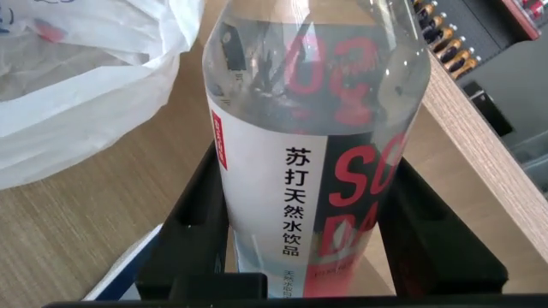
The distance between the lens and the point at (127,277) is 167 mm.
